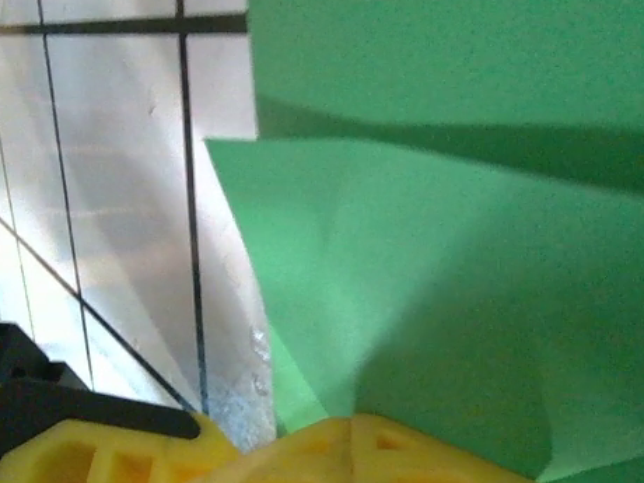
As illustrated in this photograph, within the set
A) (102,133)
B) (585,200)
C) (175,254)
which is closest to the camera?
(585,200)

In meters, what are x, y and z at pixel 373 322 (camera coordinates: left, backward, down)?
(-0.008, -0.084, 0.012)

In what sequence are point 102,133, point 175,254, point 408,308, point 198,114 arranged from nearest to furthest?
point 408,308 → point 198,114 → point 175,254 → point 102,133

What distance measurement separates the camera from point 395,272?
0.253 ft

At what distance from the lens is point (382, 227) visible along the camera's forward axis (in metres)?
0.076

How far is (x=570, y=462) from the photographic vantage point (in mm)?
64

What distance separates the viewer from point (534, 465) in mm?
68

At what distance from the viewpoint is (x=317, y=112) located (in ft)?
0.291

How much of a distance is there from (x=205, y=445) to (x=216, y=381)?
0.095 feet

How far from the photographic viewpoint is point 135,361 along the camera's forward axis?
0.186 m

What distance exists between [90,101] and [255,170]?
0.352 feet

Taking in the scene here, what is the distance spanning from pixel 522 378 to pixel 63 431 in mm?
86

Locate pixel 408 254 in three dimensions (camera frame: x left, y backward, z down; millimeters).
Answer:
(-12, -74, 2)

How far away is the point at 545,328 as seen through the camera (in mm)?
62

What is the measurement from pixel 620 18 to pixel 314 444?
0.214 feet

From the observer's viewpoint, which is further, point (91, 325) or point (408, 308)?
point (91, 325)

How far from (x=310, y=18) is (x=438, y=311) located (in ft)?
0.159

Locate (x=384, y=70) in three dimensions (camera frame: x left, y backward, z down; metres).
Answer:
(-0.009, -0.076, -0.023)

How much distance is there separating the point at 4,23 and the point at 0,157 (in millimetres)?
82

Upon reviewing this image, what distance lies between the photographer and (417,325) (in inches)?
3.02

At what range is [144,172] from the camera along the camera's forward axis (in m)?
0.146

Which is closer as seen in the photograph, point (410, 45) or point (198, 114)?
point (410, 45)

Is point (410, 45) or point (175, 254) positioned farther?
point (175, 254)
